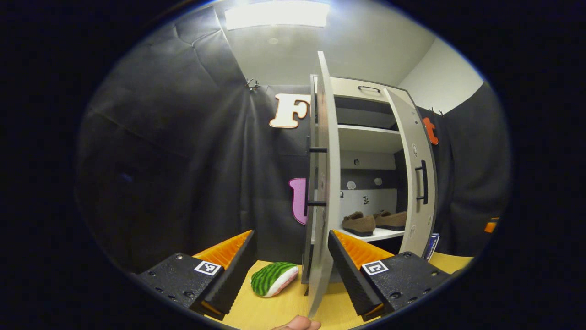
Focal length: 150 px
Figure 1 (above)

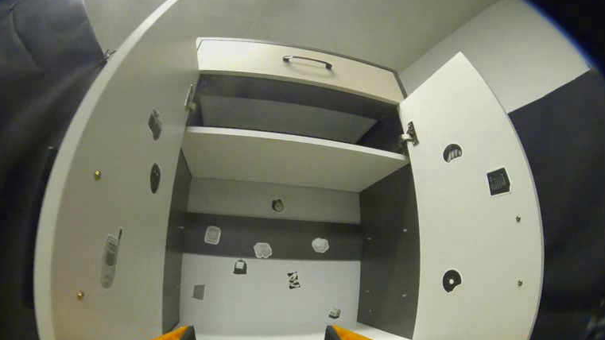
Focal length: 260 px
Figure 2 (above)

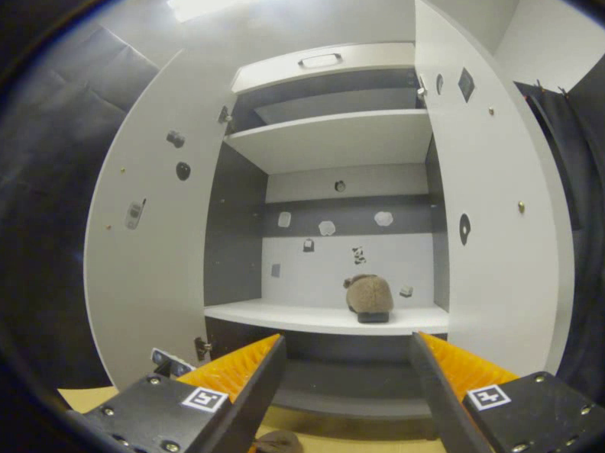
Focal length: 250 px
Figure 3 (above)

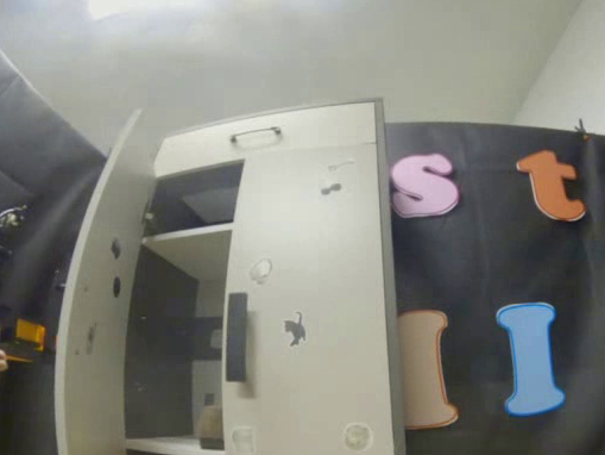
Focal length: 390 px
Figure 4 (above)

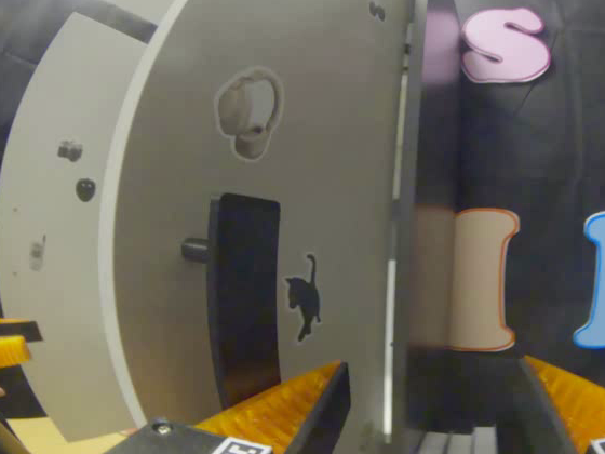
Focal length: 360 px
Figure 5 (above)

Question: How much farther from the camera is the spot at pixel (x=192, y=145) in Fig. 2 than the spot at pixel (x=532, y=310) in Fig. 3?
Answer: 37.2 centimetres

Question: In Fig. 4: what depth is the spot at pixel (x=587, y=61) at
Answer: Roughly 126.8 centimetres

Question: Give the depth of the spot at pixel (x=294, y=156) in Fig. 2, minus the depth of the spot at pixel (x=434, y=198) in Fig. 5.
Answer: 14.8 centimetres

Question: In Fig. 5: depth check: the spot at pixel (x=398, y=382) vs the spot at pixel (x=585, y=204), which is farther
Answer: The spot at pixel (x=585, y=204)

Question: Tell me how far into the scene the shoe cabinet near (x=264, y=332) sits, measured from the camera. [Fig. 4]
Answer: Roughly 55.5 centimetres

